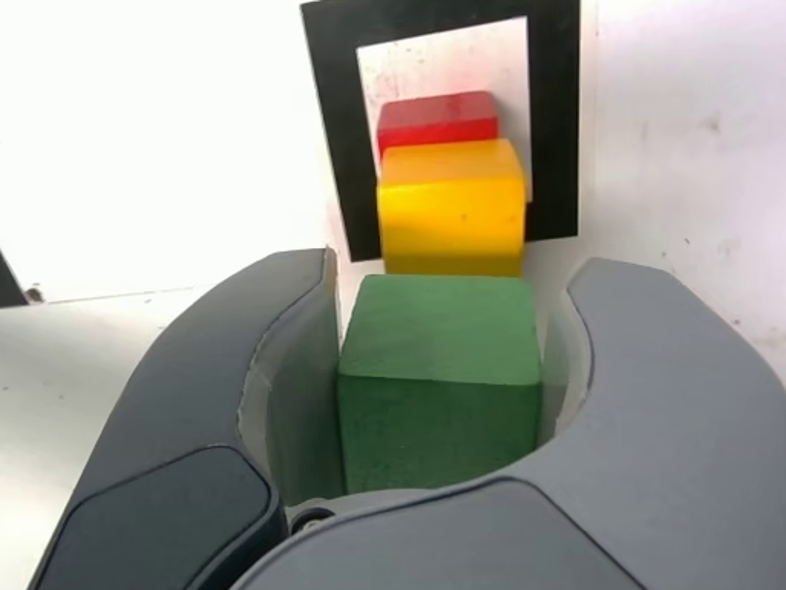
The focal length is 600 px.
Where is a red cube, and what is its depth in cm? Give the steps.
Pixel: (465, 117)
Edges: (378, 131), (495, 111)
Size in pixels = √((495 − 378)² + (131 − 111)²) = 119 px
Real size ≈ 4.0 cm
Distance = focal length × real size ÷ size in pixels = 600 × 4.0 ÷ 119 = 20.2 cm
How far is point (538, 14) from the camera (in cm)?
20.9
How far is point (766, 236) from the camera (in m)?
0.24
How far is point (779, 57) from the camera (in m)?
0.21
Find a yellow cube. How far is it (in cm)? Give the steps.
Pixel: (451, 198)
Edges: (379, 207), (524, 207)
Size in pixels = 524 − 379 = 145 px
Real size ≈ 4.0 cm
Distance = focal length × real size ÷ size in pixels = 600 × 4.0 ÷ 145 = 16.6 cm
